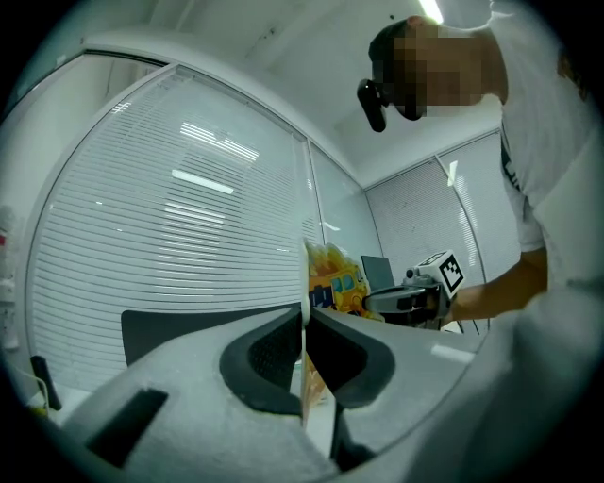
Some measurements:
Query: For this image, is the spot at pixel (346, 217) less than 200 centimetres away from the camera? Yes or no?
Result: yes
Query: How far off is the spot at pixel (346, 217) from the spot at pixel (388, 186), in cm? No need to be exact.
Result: My estimate is 114 centimetres.
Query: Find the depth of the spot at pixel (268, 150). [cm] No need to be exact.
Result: I'd say 80 centimetres.
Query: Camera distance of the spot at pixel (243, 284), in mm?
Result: About 478 millimetres from the camera.
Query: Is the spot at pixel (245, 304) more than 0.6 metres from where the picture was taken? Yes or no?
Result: no
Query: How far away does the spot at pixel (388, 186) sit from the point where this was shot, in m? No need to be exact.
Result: I'd estimate 1.80 metres.
